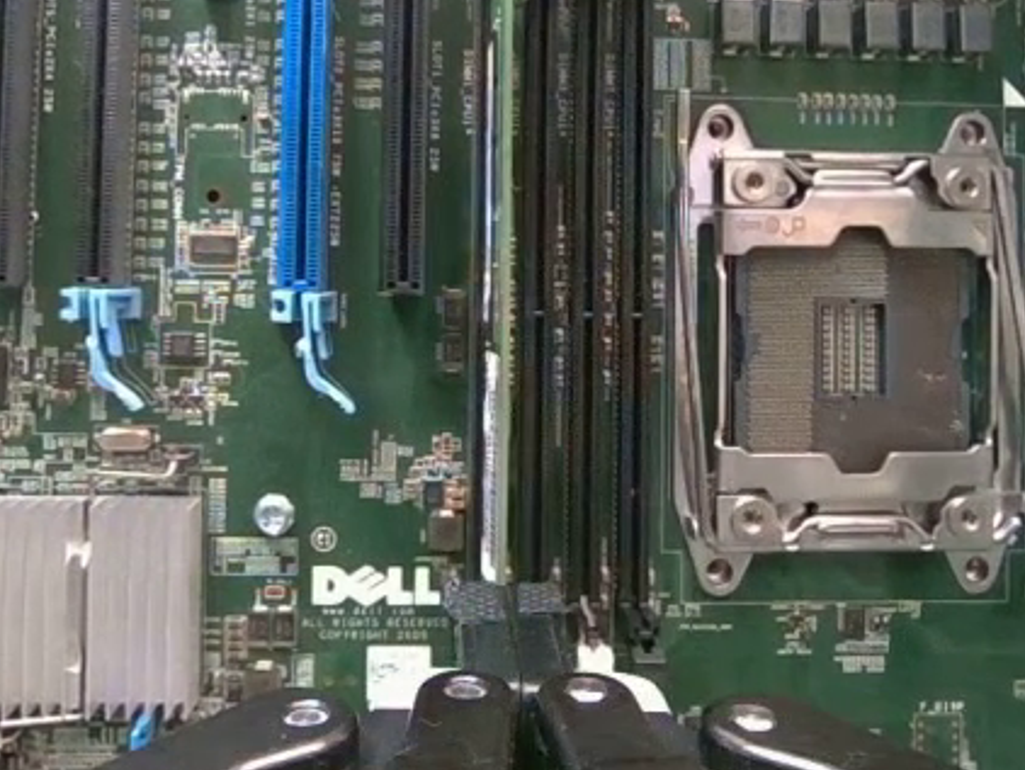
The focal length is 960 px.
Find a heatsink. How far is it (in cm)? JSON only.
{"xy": [81, 586], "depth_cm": 18.8}
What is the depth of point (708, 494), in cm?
19.9
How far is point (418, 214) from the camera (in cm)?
19.9
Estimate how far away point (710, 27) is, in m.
0.207
